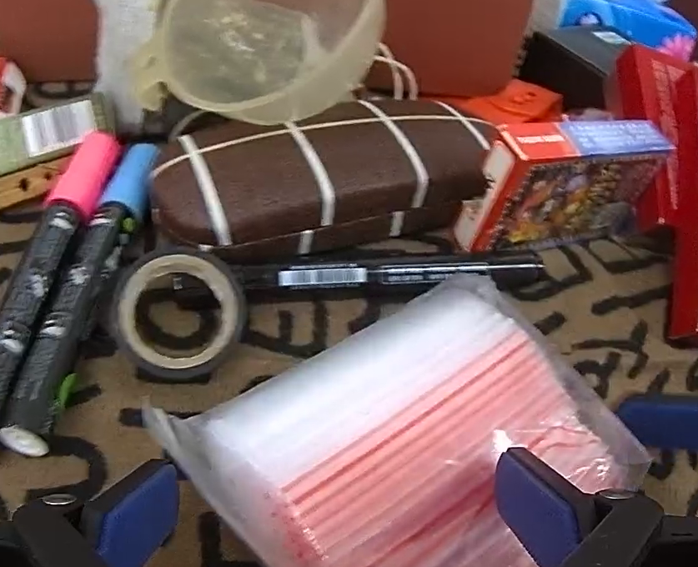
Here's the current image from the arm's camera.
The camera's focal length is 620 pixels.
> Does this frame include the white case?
No.
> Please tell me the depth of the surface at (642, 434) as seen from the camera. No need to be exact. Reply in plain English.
The range from the camera to the surface at (642, 434) is 18cm.
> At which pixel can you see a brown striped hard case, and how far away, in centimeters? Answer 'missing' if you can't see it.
(318, 175), 22cm
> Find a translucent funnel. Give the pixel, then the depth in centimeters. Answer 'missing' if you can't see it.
(278, 16), 26cm
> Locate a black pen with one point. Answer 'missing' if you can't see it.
(378, 275)
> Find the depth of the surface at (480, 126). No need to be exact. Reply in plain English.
The surface at (480, 126) sits 27cm from the camera.
